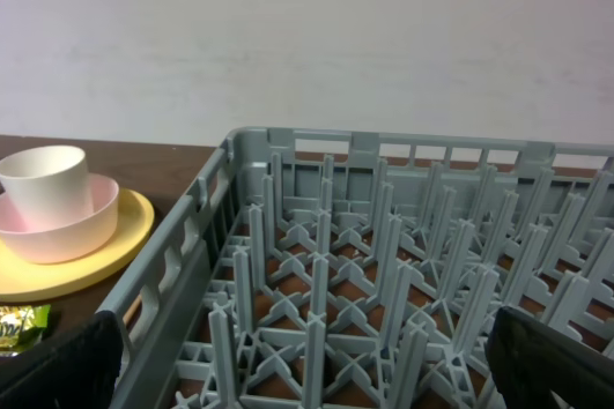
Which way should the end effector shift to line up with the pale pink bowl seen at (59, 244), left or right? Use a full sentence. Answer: Relative to the end effector, the pale pink bowl seen at (59, 244) falls on the left.
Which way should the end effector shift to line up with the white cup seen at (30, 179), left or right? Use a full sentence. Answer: Relative to the end effector, the white cup seen at (30, 179) falls on the left.
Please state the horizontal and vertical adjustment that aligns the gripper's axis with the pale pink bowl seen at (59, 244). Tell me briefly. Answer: Move 0.220 m to the left and 0.102 m down.
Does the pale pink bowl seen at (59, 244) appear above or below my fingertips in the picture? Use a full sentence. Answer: In the picture, the pale pink bowl seen at (59, 244) is above the fingertips.
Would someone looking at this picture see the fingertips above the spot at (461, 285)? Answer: No.
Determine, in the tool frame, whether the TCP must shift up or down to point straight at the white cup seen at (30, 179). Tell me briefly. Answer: It's down in the gripper's frame.
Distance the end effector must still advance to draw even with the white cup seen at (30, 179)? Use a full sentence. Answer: The remaining forward travel before the fingers are even with the white cup seen at (30, 179) is 0.227 m.
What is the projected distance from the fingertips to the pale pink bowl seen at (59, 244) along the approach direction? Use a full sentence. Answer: Along the tool axis, the pale pink bowl seen at (59, 244) sits beyond the tool tip by 0.222 m.
